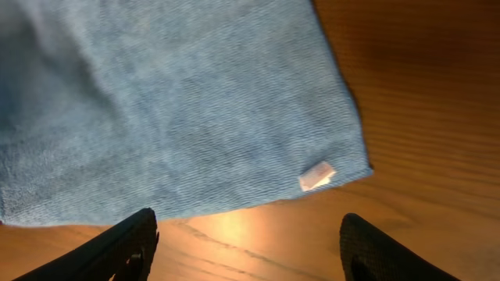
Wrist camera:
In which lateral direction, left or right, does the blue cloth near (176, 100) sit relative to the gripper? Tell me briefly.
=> Left, no doubt.
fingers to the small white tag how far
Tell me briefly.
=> It measures 11.2 centimeters.
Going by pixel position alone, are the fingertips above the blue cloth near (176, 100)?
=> No.
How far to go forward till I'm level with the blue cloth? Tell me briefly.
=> 12.8 centimeters forward.
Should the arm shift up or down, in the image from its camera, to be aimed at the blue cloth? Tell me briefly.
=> Shift up, then it points at the blue cloth.
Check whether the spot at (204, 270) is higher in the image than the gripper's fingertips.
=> No.
